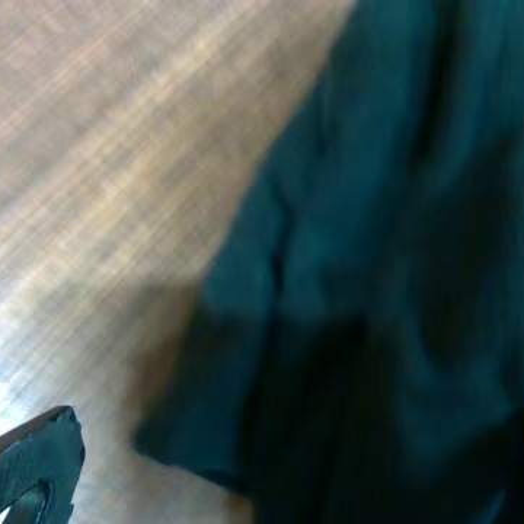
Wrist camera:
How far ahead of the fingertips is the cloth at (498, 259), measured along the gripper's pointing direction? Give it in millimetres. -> Approximately 16 mm.
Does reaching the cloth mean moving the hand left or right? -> That's right.
